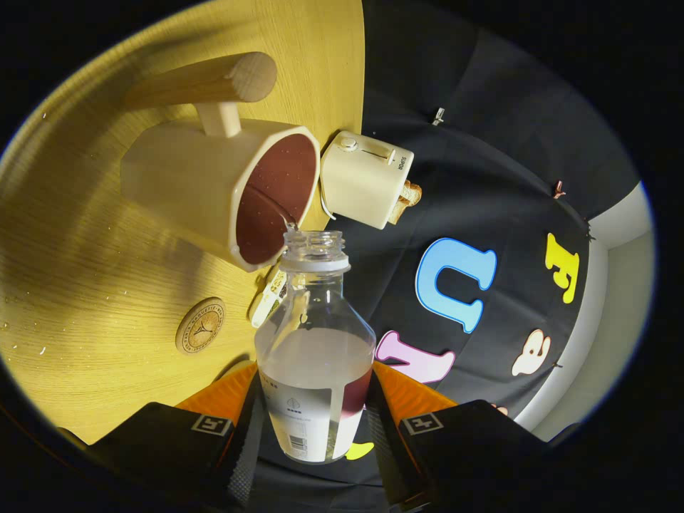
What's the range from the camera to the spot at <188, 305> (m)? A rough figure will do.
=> 0.19 m
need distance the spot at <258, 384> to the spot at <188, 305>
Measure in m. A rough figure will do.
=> 0.14 m
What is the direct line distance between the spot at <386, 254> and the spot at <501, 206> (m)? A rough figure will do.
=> 0.60 m
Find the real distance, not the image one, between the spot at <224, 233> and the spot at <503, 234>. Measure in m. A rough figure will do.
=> 1.00 m
